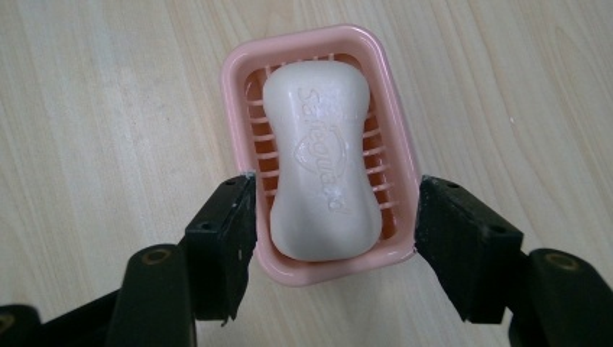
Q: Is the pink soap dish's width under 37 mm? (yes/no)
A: no
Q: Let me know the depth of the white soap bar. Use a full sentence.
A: The depth of the white soap bar is 132 mm.
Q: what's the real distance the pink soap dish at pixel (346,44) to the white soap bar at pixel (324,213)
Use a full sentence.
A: Going straight from the pink soap dish at pixel (346,44) to the white soap bar at pixel (324,213) covers 88 mm.
